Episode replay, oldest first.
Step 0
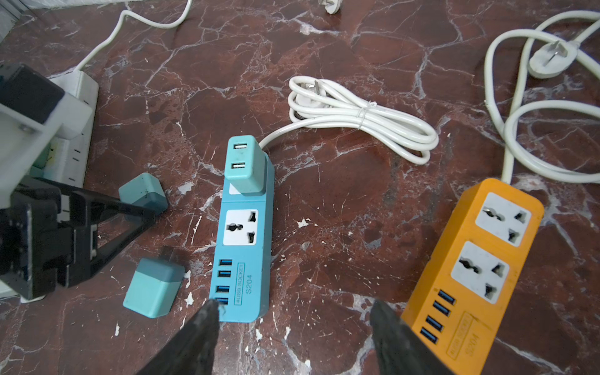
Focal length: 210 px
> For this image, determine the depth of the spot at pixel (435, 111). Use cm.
26.0
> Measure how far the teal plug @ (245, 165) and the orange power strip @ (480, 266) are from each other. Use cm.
21.2
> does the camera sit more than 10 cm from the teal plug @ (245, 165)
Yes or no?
Yes.
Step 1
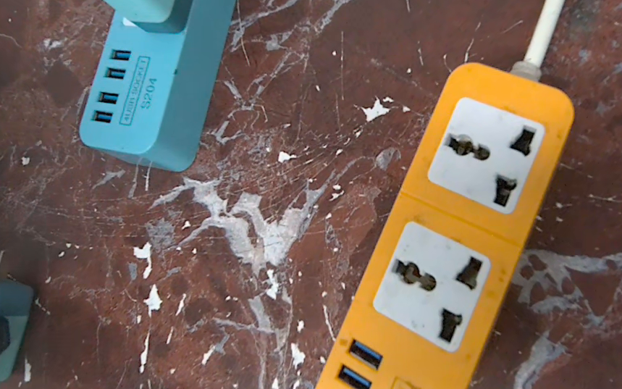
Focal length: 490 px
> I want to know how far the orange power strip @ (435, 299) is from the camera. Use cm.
17.7
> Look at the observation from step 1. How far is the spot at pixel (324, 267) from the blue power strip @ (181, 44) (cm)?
12.3
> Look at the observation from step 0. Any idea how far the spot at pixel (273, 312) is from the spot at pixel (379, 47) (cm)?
35.2
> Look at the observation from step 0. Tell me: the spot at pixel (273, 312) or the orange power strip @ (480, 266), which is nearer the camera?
orange power strip @ (480, 266)
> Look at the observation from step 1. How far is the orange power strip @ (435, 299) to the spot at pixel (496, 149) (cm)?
5.7
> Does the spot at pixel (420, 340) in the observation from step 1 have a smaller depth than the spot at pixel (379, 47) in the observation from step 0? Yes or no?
Yes.
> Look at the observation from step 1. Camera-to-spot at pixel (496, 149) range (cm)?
17.8
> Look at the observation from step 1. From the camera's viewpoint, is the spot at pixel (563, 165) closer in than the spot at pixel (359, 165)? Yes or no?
Yes.
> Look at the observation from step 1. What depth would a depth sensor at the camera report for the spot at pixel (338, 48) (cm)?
24.7
